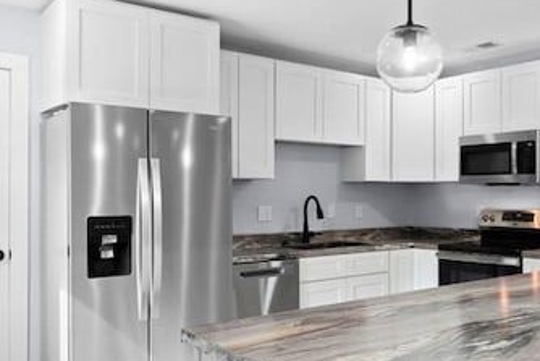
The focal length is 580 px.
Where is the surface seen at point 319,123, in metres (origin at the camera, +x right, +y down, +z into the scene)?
(0.41, -0.46, 4.69)

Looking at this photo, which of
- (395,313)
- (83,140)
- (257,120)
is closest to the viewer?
(395,313)

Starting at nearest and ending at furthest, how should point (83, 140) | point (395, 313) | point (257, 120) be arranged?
1. point (395, 313)
2. point (83, 140)
3. point (257, 120)

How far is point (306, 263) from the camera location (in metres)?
4.15

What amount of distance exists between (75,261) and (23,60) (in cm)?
139

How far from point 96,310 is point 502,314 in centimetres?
227

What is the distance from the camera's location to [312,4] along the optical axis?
11.7 feet

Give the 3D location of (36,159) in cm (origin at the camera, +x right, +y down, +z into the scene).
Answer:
(-143, -13, 390)

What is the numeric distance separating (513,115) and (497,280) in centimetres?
224

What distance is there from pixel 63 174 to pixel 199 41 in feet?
3.83

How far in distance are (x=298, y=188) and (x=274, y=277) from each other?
1.15 meters

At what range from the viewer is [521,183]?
14.3 feet

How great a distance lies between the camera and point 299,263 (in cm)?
412

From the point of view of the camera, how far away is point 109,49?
3.49 metres

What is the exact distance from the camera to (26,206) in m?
3.87

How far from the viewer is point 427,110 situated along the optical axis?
16.3 feet

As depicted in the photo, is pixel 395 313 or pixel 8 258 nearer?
pixel 395 313

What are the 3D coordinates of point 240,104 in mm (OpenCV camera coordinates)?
(-199, -544, 4267)

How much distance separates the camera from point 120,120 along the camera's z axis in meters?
3.35

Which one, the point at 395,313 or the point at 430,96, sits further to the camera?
the point at 430,96

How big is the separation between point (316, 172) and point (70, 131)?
2.33m

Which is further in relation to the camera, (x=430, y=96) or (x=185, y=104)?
(x=430, y=96)

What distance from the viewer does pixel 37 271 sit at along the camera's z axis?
12.7 ft
